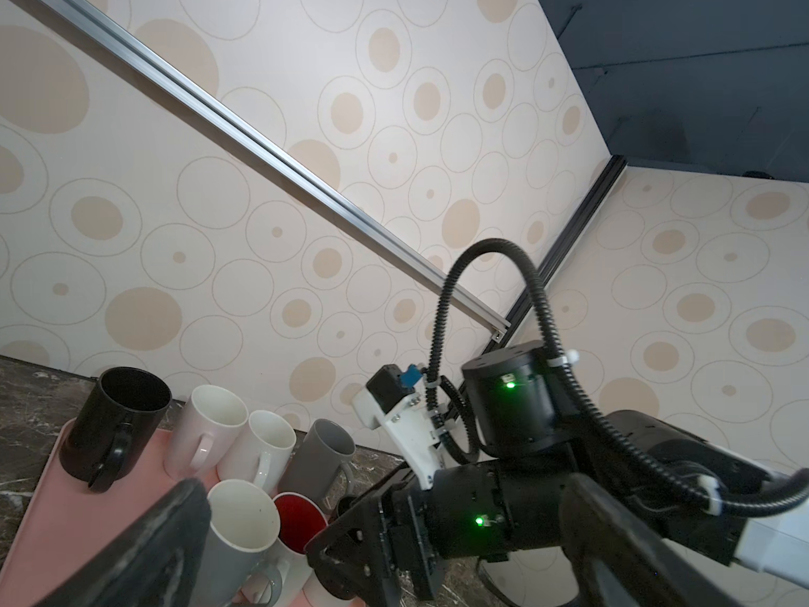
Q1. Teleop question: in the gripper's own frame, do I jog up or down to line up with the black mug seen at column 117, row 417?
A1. In the gripper's own frame, the vertical direction toward the black mug seen at column 117, row 417 is down.

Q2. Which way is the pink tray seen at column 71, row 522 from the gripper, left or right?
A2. Easy: left.

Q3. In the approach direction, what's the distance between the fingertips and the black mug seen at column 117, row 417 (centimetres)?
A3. Something like 23.6 centimetres.

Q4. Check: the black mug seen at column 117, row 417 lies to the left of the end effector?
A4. yes

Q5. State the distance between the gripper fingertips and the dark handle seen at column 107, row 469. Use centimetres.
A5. About 40.8 centimetres from the dark handle seen at column 107, row 469.

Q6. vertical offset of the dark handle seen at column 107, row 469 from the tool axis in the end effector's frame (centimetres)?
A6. The TCP, moving up or down in the tool frame to center on the dark handle seen at column 107, row 469, needs to go 22.5 centimetres down.

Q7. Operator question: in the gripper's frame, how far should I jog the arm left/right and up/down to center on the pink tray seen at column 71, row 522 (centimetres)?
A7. The sideways and vertical offset from the gripper's axis to the pink tray seen at column 71, row 522 is 31.2 centimetres left and 26.5 centimetres down.

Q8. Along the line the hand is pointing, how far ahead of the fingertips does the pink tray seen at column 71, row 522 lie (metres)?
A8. Approximately 0.167 metres.

